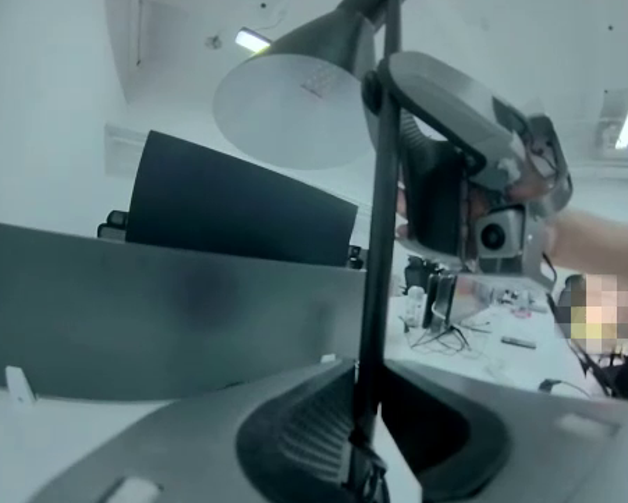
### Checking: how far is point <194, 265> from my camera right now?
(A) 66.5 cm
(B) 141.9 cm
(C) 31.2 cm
C

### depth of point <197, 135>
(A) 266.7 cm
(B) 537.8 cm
A

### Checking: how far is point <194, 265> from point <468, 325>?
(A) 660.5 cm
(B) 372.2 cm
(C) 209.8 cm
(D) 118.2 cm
D

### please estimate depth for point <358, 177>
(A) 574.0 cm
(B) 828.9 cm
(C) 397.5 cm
C

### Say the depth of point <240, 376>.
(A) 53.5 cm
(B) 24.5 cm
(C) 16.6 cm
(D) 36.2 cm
D

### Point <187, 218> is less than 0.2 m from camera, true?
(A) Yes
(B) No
B

